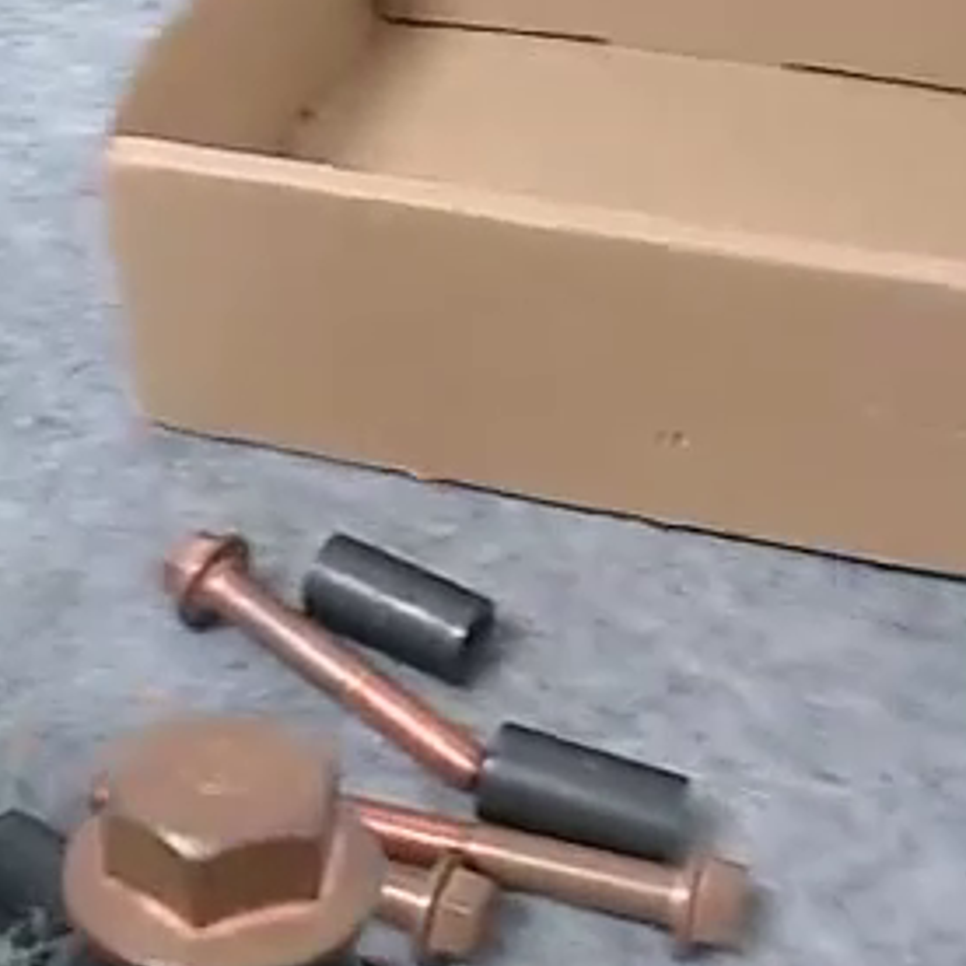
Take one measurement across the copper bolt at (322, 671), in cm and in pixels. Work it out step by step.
Actual span ≈ 7.0 cm
Opposite edges: (179, 551), (463, 790)
Span in pixels = √((463 − 179)² + (790 − 551)²) = 371 px
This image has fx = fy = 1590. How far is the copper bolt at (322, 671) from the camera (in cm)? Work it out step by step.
Depth = focal length × actual span ÷ span in pixels = 1590 × 7.0 ÷ 371 = 30.0 cm
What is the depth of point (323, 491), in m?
0.33
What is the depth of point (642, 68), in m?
0.42
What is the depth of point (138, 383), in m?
0.34
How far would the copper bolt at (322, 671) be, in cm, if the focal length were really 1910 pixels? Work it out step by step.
Depth = focal length × actual span ÷ span in pixels = 1910 × 7.0 ÷ 371 = 36.0 cm
